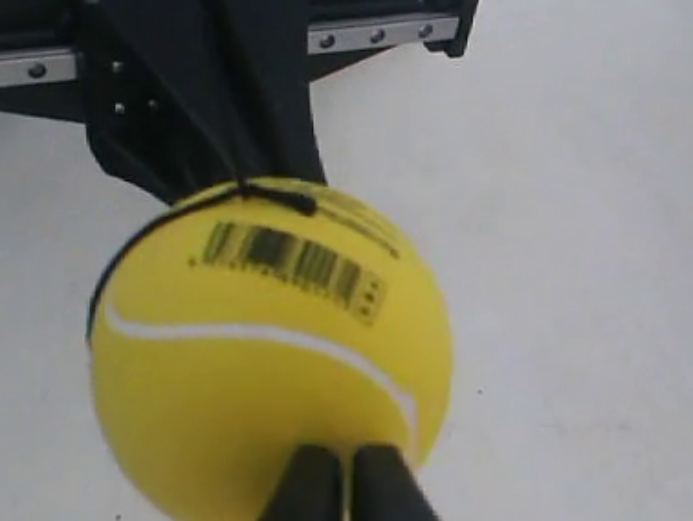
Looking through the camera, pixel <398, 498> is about 3.9 in away.
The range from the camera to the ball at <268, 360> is 4.5 in.
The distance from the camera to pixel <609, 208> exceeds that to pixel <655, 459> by 5.3 in.
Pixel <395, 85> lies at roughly 24.0 in from the camera.
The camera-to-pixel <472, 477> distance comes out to 12.8 in.
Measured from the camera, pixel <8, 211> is 20.4 in away.
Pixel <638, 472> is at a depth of 12.6 in.
